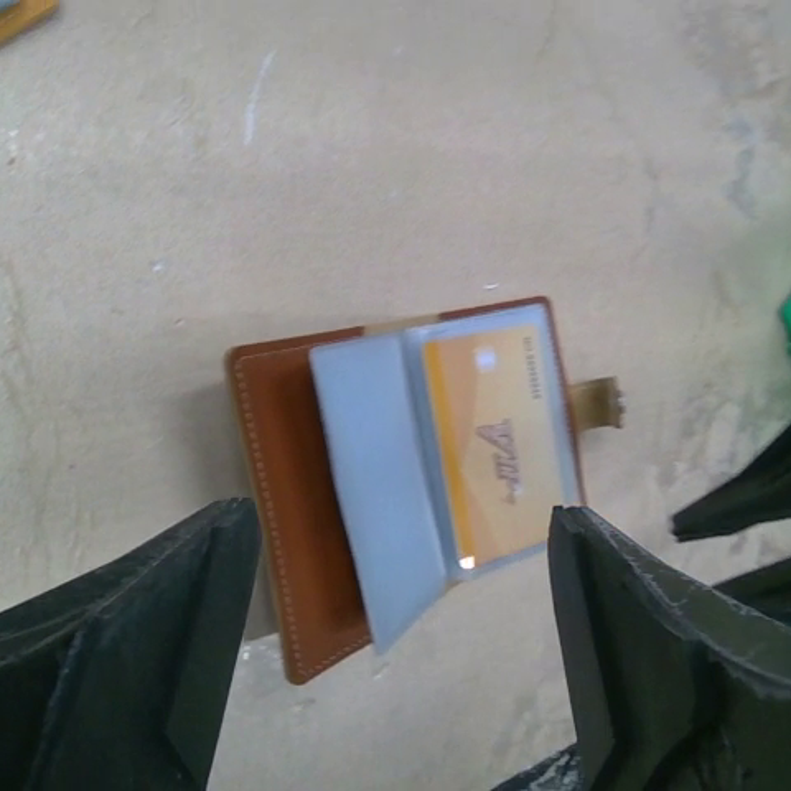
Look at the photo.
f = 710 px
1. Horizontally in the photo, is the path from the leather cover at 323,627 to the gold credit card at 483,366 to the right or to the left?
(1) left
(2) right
(2)
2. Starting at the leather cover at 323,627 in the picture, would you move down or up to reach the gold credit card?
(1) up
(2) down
(1)
